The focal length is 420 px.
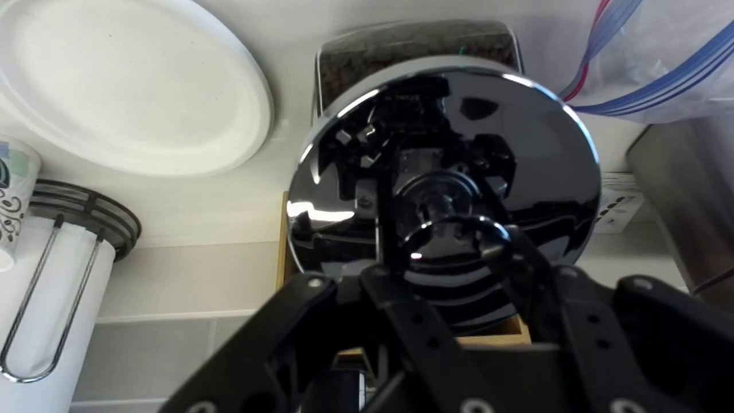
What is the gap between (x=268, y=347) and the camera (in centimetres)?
9.2

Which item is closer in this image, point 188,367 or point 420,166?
point 420,166

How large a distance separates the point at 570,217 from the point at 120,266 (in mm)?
622

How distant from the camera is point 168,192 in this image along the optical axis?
508 millimetres

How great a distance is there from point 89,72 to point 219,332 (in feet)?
1.16

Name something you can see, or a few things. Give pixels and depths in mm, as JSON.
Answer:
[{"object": "lid", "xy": [545, 149], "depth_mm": 177}]

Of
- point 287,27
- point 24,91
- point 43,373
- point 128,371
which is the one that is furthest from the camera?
point 128,371

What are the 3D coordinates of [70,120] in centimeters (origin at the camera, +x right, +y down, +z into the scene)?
(-27.8, -8.1, 39.1)

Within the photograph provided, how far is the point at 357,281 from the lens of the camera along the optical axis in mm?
127

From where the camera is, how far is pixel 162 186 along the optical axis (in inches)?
19.62

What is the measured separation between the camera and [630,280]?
12.0cm

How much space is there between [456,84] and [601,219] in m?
0.49

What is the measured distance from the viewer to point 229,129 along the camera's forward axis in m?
0.41

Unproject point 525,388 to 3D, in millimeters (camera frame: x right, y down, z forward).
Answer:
(31, 36, 84)

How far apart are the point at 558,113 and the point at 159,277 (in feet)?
1.94

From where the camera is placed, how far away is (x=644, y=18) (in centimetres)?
32.5

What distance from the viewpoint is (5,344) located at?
1.282 ft

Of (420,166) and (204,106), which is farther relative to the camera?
(204,106)
